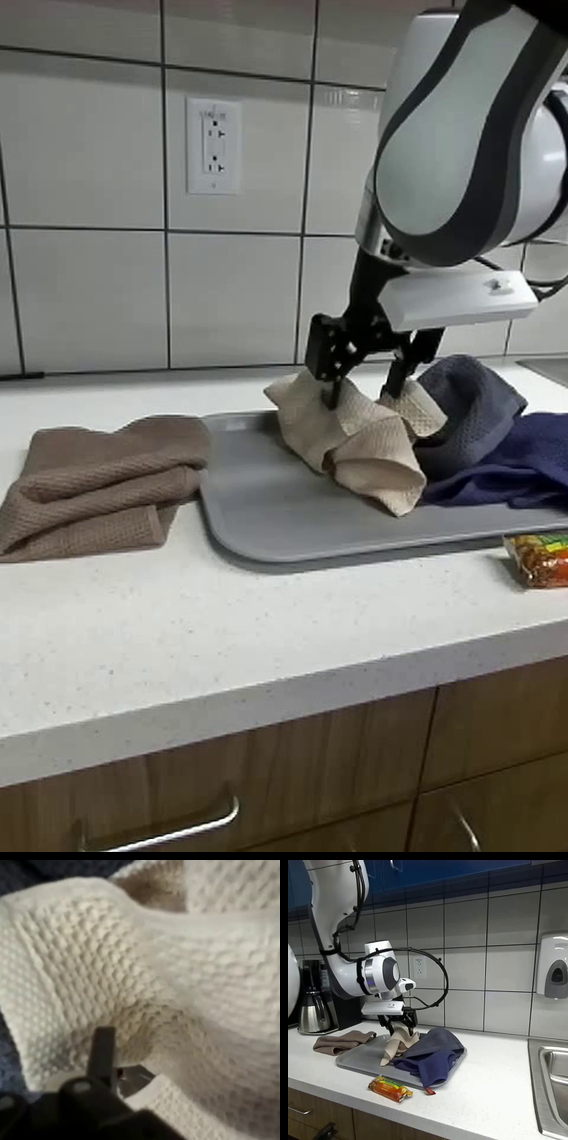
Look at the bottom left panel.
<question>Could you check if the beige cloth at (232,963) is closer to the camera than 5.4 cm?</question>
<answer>no</answer>
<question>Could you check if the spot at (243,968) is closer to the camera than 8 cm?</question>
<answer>no</answer>
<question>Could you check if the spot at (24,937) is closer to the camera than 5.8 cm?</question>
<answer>no</answer>
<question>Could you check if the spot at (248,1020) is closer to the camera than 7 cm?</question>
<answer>no</answer>
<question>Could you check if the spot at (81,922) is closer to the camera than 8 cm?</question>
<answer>no</answer>
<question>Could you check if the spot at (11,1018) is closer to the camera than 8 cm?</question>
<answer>no</answer>
